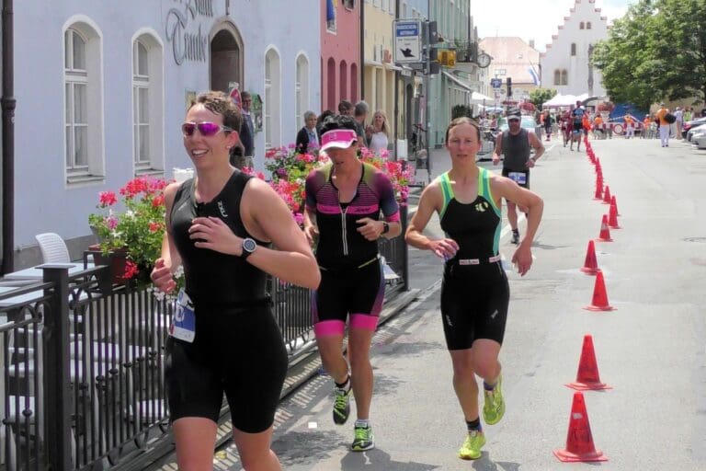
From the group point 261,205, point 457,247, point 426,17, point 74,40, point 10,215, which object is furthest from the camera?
point 426,17

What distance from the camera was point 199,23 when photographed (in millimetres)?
18734

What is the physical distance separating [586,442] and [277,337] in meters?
2.56

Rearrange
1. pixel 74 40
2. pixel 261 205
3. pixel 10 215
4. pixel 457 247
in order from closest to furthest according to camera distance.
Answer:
pixel 261 205 → pixel 457 247 → pixel 10 215 → pixel 74 40

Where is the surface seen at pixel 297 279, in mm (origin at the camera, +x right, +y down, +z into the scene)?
(-199, 156, 4250)

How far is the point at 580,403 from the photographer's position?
629 centimetres

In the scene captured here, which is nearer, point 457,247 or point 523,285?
point 457,247

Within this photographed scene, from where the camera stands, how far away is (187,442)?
4.31 meters

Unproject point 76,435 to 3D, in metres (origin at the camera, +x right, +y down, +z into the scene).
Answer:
(-1.27, 0.92, 5.48)

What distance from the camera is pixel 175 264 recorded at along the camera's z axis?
464 centimetres

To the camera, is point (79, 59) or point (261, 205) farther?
point (79, 59)

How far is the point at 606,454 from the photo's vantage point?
647cm

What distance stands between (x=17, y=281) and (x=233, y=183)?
393 centimetres

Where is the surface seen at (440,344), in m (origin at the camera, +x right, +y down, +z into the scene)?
(0.73, 0.90, 9.88)

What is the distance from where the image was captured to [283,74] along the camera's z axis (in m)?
24.3

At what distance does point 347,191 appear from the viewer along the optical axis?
666cm

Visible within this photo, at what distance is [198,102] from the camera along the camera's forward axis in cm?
447

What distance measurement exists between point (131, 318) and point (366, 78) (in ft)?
101

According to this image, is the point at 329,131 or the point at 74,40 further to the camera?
the point at 74,40

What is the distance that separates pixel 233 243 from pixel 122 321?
1.96 metres

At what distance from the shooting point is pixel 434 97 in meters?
51.5

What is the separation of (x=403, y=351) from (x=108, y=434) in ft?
13.5

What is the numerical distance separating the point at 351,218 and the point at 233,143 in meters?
2.23
